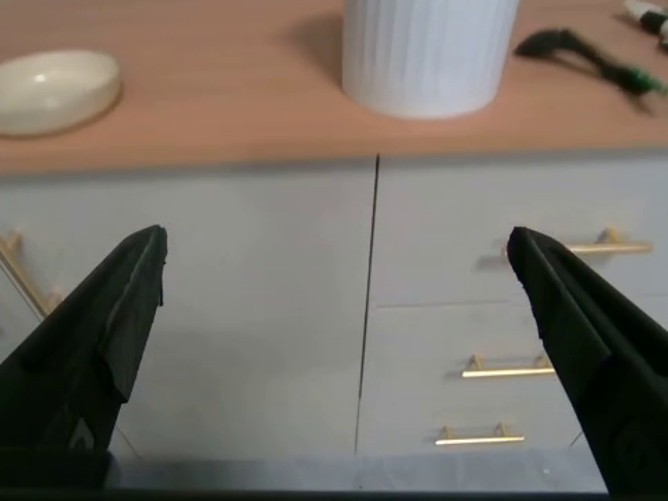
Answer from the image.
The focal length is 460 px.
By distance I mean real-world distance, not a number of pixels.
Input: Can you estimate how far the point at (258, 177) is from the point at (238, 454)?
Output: About 56.3 cm.
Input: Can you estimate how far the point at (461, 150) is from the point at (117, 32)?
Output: About 41.1 cm.
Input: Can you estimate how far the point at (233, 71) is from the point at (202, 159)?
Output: About 12.6 cm.
